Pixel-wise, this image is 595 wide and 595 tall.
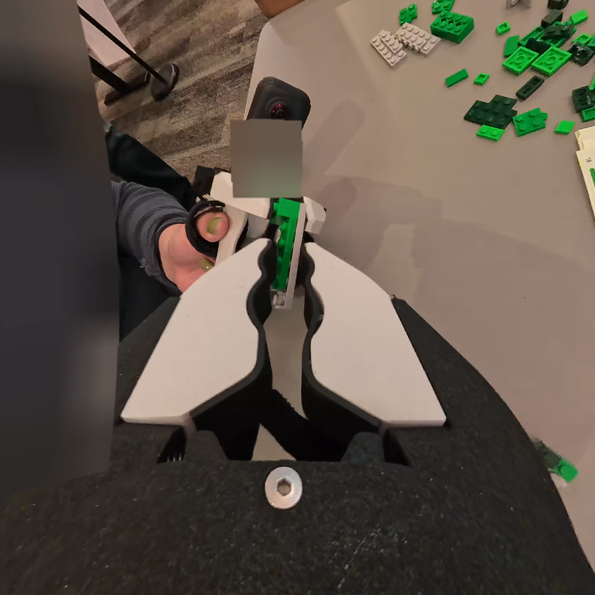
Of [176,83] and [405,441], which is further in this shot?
[176,83]

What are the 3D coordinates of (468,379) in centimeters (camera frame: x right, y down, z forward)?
(3.8, 1.8, 7.5)

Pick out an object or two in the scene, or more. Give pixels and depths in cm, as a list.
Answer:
- table (420, 218): 25.5 cm

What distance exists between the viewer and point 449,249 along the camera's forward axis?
24.1cm

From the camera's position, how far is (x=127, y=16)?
2.454 meters

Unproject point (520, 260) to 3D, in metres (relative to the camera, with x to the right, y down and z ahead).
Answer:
(0.149, -0.026, 0.217)

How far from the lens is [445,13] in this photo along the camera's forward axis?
25.9 centimetres

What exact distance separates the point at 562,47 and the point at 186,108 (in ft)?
6.273

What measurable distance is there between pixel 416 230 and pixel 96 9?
244.0 cm

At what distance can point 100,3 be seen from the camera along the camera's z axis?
1.633 m

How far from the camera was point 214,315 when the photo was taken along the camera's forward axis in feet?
0.290

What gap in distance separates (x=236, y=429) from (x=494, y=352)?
0.663 feet

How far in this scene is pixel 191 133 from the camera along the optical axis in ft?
5.322

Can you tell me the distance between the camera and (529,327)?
0.210m

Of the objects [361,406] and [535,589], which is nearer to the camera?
[535,589]

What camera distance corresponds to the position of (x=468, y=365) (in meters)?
0.078

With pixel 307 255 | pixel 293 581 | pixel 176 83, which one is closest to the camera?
pixel 293 581
